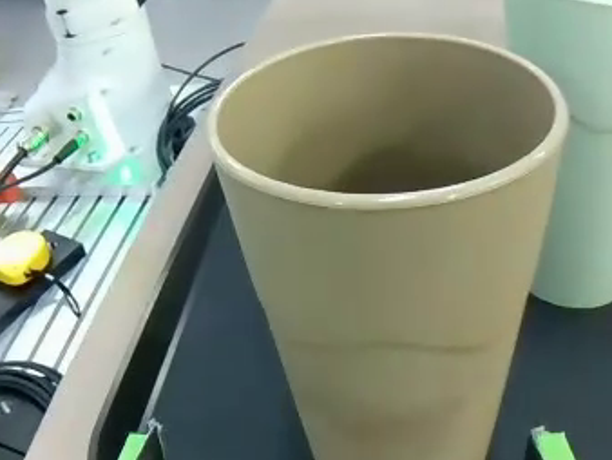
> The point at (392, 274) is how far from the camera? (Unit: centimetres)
13.2 cm.
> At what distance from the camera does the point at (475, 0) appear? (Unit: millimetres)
648 mm.
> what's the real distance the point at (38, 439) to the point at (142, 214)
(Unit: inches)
16.2 in.
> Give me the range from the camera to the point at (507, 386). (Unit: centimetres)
27.0 cm.
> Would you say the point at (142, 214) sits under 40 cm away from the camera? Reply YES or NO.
NO.
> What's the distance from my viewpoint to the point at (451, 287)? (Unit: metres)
0.135 m.
